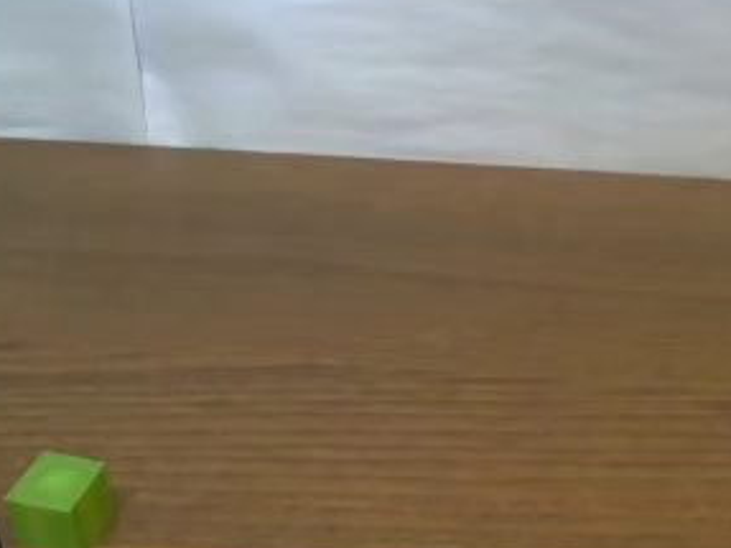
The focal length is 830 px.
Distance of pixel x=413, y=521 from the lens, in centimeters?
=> Around 32.7 cm.
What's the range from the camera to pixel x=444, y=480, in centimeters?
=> 34.7 cm or so.
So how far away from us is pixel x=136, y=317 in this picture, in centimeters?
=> Its depth is about 45.3 cm.
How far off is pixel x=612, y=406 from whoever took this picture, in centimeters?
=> The depth is 38.9 cm.
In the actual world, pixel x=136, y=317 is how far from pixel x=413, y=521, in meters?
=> It comes to 0.203 m.
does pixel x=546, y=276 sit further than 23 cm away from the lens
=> Yes.
